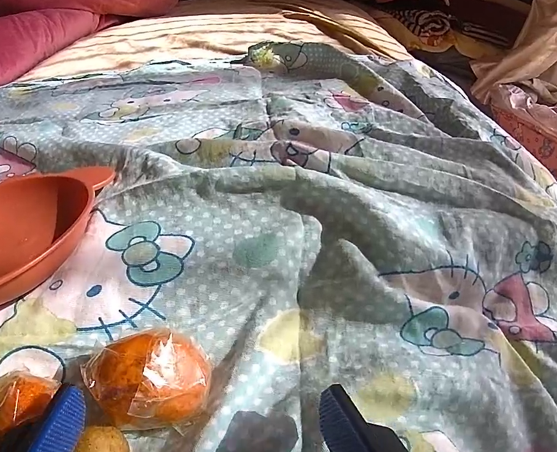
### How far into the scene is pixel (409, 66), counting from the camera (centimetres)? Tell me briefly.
In this image, the depth of pixel (409, 66) is roughly 41.0 centimetres.

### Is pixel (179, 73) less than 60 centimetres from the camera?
yes

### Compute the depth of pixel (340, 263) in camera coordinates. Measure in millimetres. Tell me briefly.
From where the picture was taken, pixel (340, 263) is about 173 millimetres away.

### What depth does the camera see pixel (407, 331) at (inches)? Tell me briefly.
Relative to the camera, pixel (407, 331) sits at a depth of 6.3 inches.

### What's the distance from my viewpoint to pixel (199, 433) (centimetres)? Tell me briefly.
In this image, the depth of pixel (199, 433) is roughly 11.2 centimetres.

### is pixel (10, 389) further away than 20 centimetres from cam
no

